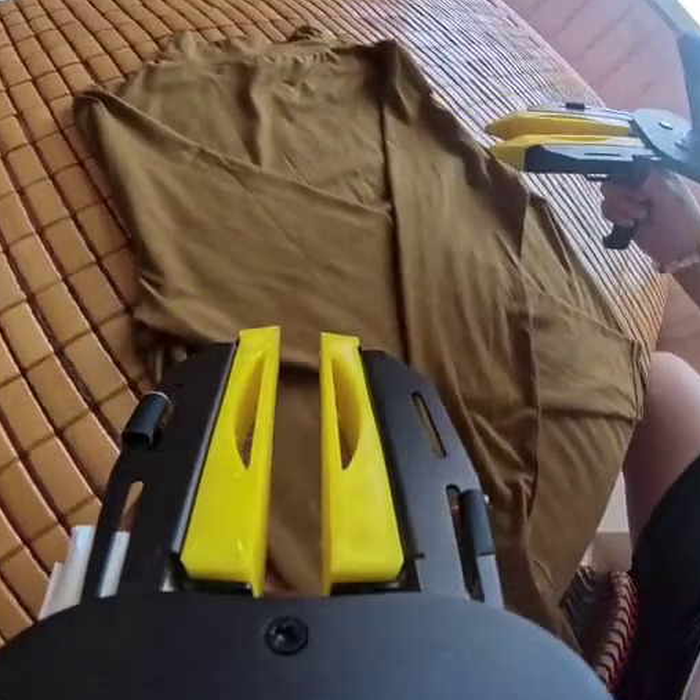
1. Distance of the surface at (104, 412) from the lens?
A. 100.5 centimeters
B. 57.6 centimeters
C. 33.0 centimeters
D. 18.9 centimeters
D
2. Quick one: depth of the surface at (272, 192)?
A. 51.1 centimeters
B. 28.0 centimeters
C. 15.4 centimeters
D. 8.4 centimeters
B
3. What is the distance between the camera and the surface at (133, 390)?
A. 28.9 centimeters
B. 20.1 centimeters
B
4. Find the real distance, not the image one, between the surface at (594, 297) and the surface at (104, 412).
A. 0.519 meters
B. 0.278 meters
A
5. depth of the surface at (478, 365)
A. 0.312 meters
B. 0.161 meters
A
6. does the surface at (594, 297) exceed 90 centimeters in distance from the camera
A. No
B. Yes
A
